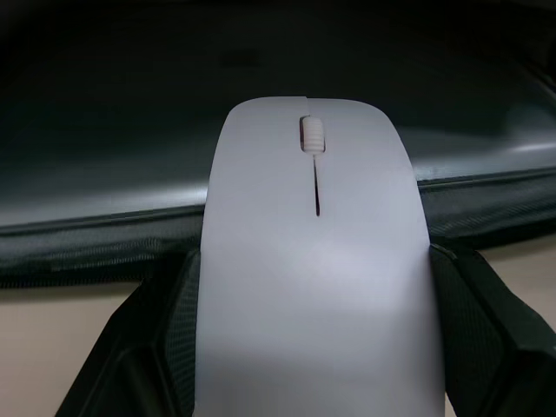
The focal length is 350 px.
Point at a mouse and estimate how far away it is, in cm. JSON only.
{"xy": [317, 316], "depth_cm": 7.4}
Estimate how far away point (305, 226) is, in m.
0.08
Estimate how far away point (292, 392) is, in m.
0.07
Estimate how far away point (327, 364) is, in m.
0.07
